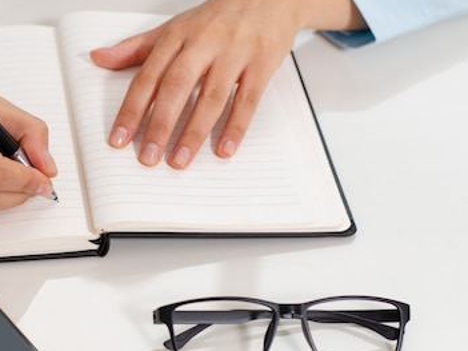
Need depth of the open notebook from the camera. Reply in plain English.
Estimated at 77.3 centimetres.
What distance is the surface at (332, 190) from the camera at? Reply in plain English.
It's about 78.1 centimetres away.
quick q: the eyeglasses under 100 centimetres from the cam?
Yes
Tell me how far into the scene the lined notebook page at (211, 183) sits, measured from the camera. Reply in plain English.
Its depth is about 77.6 centimetres.
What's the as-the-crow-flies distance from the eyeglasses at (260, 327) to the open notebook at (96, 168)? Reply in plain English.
I'd say 13.3 centimetres.
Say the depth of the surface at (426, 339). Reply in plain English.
About 72.7 centimetres from the camera.
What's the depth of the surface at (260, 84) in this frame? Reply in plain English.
Looks like 82.0 centimetres.
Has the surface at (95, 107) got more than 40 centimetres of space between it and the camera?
Yes
